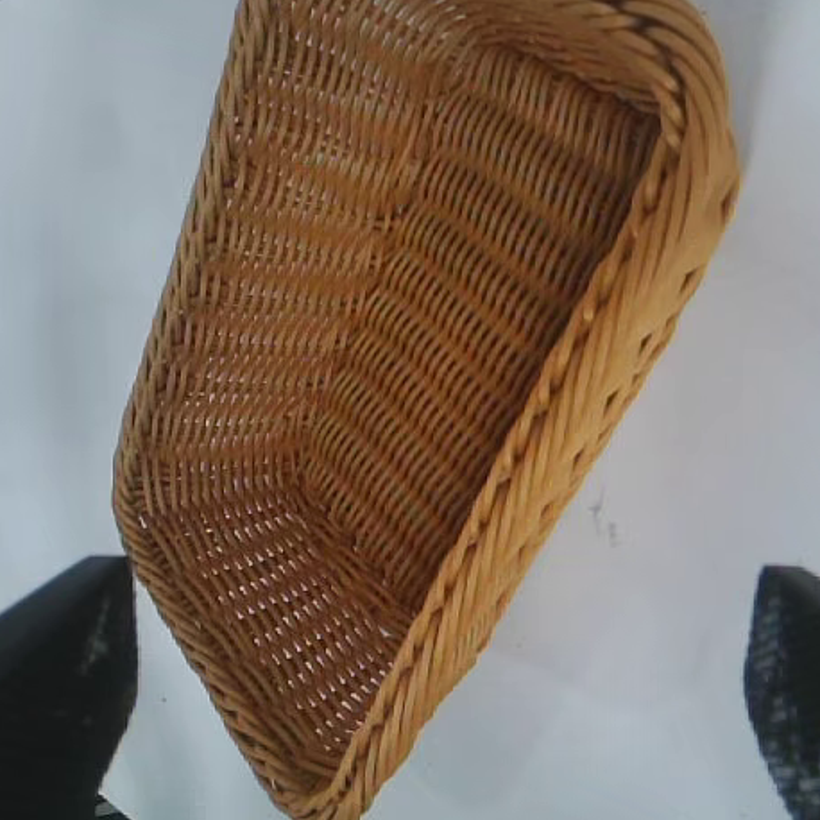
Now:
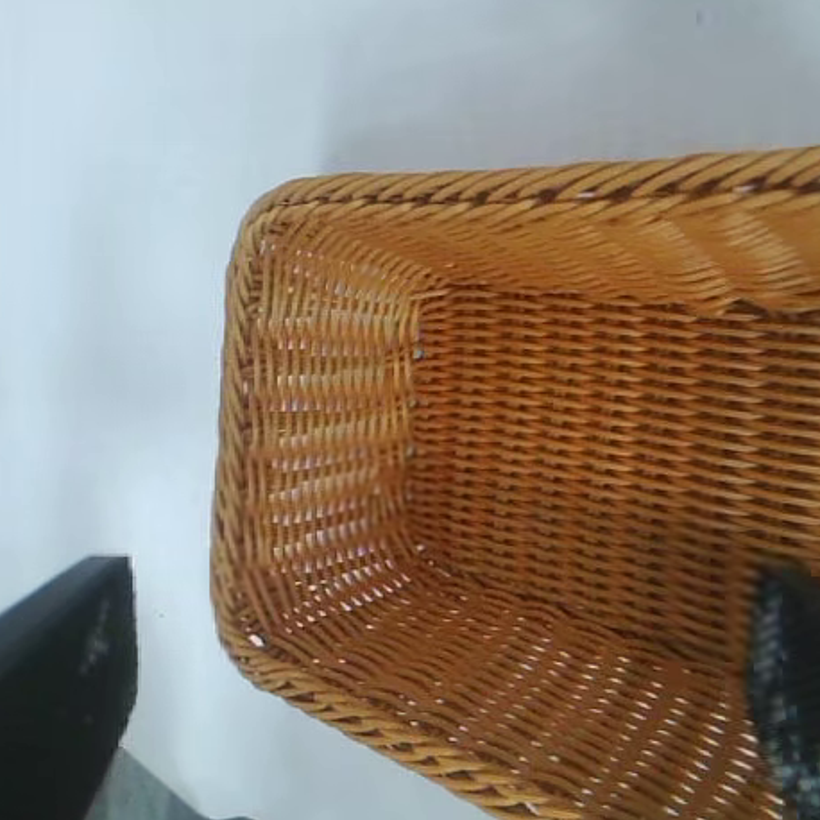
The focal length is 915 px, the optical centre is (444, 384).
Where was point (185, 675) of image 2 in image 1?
[191, 761]
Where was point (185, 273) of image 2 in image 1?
hidden
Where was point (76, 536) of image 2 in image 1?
hidden
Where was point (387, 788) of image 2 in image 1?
out of view
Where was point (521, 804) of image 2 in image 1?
out of view
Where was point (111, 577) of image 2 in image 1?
on the gripper
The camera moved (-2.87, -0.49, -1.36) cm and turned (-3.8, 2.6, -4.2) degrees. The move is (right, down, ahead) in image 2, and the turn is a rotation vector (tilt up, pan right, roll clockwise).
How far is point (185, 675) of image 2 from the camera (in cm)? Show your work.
In image 1: (191, 761)
Lens distortion: small
Without the rotation = (191, 761) rotated by (3.8, -2.6, 4.2) degrees = (128, 676)
Parallax in x = 128 - 185 = -57 px
Pixels from centre = 128 - 444 = -316 px
Depth = (focal length · move right - pixels from centre · move ahead) / parallax = (915 · (-2.87) - (-316) · (-1.36)) / (-57) = (-2626.05 - 429.76) / (-57) = -3055.81 / (-57) = 53.6 cm
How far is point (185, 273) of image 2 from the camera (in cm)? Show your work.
In image 1: hidden, so can't triangulate
Depth ≈ 53.5 cm
